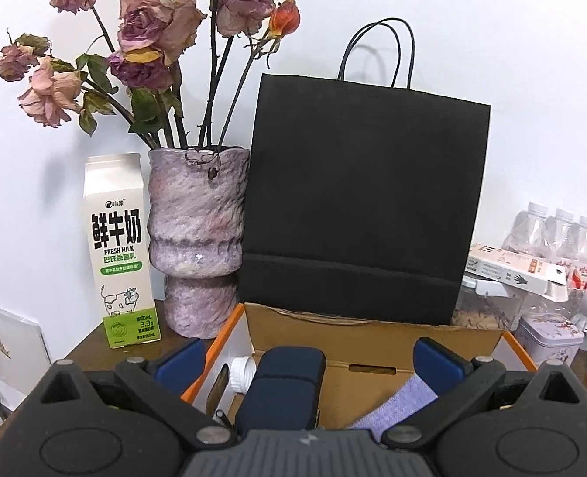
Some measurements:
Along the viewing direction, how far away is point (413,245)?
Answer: 328 mm
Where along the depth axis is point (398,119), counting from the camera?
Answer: 302 mm
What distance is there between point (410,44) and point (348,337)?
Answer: 394 mm
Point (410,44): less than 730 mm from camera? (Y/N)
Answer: Y
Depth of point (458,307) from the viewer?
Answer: 356 mm
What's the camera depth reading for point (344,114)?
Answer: 311 mm
